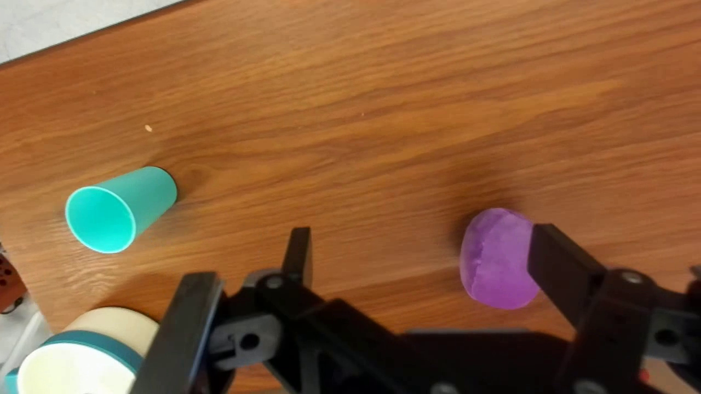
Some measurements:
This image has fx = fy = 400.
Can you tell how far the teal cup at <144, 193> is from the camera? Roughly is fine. about 289 mm
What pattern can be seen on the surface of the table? The table has a streaky wood-grain pattern.
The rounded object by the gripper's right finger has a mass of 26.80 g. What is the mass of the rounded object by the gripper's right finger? 26.80 g
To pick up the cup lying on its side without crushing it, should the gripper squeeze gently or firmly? Gently
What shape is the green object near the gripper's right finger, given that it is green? Purple
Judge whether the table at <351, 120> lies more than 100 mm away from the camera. yes
